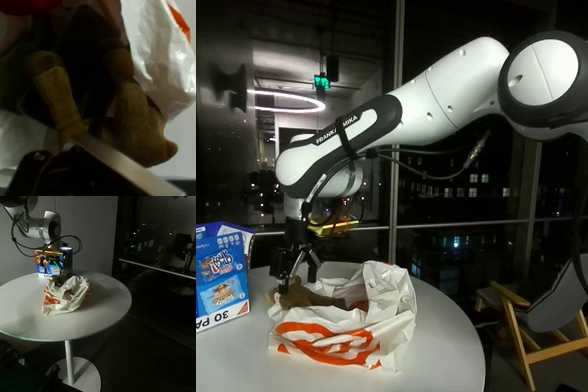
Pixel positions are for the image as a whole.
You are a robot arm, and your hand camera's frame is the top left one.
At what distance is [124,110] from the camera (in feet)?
0.561

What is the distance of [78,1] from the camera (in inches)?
9.00

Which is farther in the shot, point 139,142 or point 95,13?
point 95,13

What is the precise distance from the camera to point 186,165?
32.8 cm

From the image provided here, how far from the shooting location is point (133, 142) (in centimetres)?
16.5

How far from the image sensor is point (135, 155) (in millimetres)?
164

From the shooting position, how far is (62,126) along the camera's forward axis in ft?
0.590

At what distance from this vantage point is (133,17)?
0.530 ft

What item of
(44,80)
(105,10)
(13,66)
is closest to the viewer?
(44,80)

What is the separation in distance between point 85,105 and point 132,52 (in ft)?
0.302

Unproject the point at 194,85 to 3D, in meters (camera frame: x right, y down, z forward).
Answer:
(0.074, -0.010, 0.168)

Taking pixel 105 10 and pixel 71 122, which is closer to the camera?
pixel 71 122

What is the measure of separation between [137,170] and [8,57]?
0.210 metres

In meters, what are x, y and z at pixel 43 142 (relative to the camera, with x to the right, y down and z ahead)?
(-0.064, 0.053, 0.282)

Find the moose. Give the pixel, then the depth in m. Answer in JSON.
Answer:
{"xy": [135, 121], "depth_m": 0.168}

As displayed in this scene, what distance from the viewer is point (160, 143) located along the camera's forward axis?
0.544 feet

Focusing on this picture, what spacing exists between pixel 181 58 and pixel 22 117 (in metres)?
0.197

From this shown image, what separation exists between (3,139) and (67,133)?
12.1 cm
